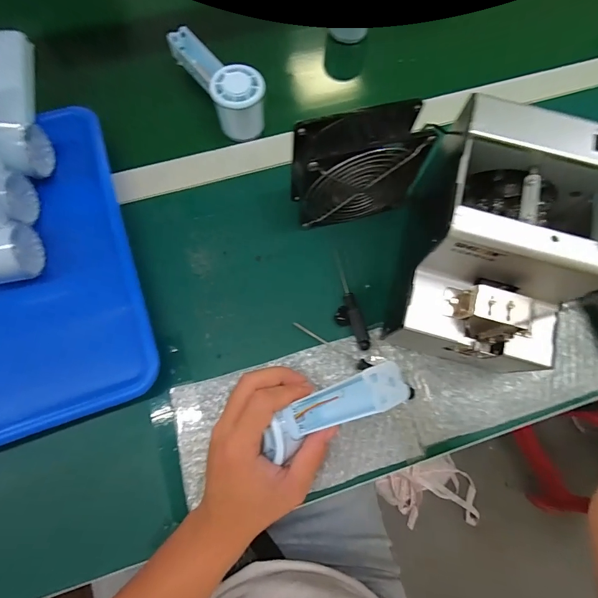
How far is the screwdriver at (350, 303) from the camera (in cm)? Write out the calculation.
Edges: (334, 253), (370, 347)
Real size across the view ~ 10.4 cm
Size in the image = sqrt((370 - 334)**2 + (347 - 253)**2) = 101 px
Focal length ~ 360 px
Depth = focal length * real size / size in the image = 360 * 10.4 / 101 = 37.1 cm
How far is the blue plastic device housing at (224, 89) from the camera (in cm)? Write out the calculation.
Edges: (183, 26), (257, 137)
Real size across the view ~ 15.7 cm
Size in the image = sqrt((257 - 183)**2 + (137 - 26)**2) = 133 px
Depth = focal length * real size / size in the image = 360 * 15.7 / 133 = 42.5 cm
